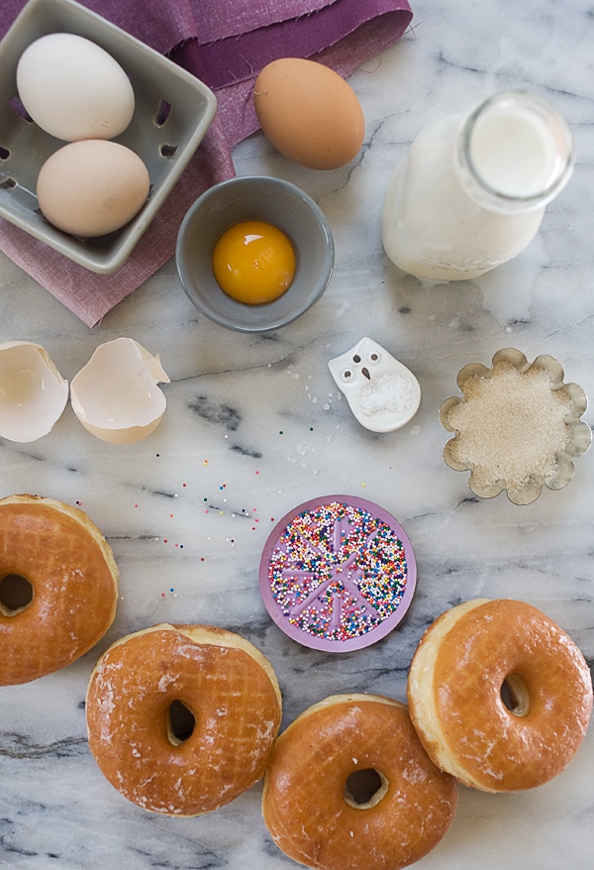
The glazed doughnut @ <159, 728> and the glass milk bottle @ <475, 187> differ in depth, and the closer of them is the glass milk bottle.
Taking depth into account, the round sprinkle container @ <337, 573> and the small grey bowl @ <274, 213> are 0.18 m apart.
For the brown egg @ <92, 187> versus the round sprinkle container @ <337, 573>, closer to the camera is the brown egg.
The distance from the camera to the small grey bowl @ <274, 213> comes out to 0.48 m.
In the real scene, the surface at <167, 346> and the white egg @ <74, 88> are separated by 0.13 m, point to point.
